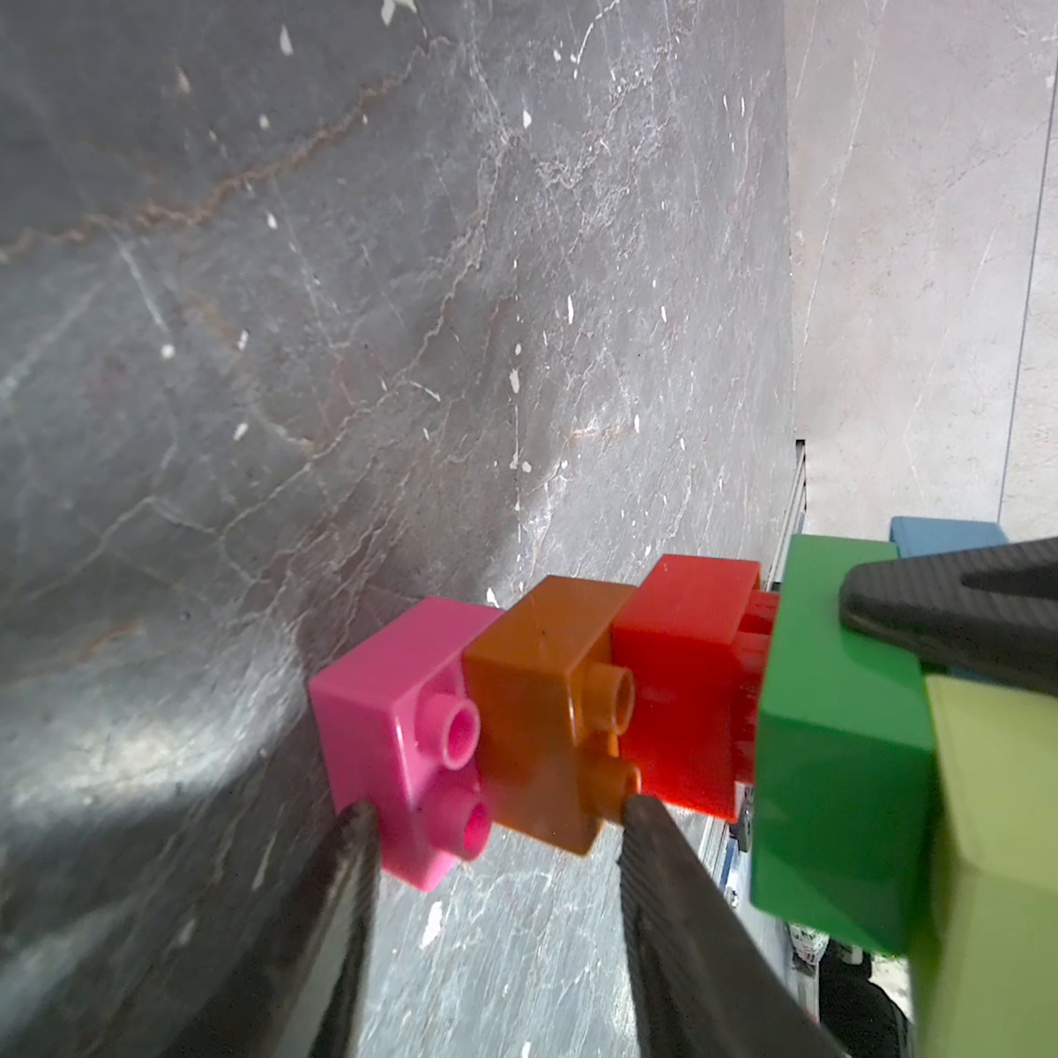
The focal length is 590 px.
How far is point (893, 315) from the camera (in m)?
0.57
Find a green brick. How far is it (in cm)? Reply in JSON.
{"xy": [848, 784], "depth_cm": 6.9}
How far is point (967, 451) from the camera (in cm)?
59.9
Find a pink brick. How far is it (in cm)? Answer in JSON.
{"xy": [390, 703], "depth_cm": 7.9}
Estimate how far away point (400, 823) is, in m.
0.09
